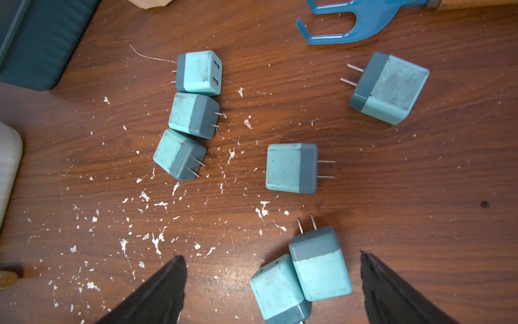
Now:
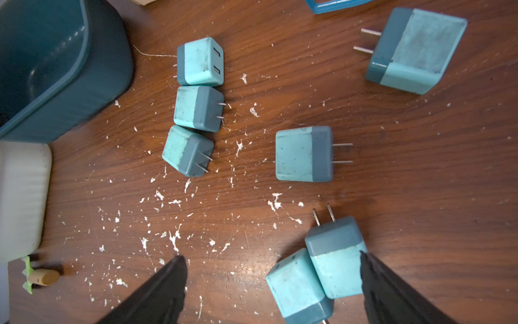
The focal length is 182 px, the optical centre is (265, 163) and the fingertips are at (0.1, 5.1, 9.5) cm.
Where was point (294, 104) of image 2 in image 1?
[285, 121]
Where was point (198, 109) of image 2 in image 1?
[194, 116]
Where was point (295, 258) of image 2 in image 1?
[278, 263]
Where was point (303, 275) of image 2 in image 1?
[285, 279]
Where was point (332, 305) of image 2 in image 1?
[310, 308]
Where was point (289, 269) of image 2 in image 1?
[273, 273]
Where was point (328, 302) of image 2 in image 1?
[306, 304]
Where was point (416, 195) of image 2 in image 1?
[386, 210]
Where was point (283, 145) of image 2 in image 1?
[274, 158]
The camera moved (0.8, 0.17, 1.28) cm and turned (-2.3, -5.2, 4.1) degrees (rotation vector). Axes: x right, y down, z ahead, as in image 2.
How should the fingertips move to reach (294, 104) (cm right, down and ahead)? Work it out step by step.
In image 1: (285, 121)
Lens distortion: small
With the camera's turn undone = (285, 121) rotated by (2.3, 5.2, -4.1) degrees = (299, 111)
Shift in y = 111 − 104 = 7 px, too small to triangulate
Estimated depth ≈ 18.0 cm
Right of the camera ≈ 2.9 cm
Down from the camera ≈ -5.4 cm
Offset = (right, down, depth) − fingertips = (2.9, -5.4, 18.0) − (0.1, 5.1, 9.5) = (2.8, -10.5, 8.5) cm
Between the fingers? no
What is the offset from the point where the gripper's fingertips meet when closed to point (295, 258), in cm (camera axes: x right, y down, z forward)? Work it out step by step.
In image 1: (278, 263)
Lens distortion: small
With the camera's turn undone = (278, 263) rotated by (2.3, 5.2, -4.1) degrees = (301, 253)
Shift in x = 301 − 295 = 6 px, too small to triangulate
Estimated depth ≈ 15.5 cm
Right of the camera ≈ 2.5 cm
Down from the camera ≈ 7.6 cm
Offset = (right, down, depth) − fingertips = (2.5, 7.6, 15.5) − (0.1, 5.1, 9.5) = (2.4, 2.5, 6.0) cm
Between the fingers? no
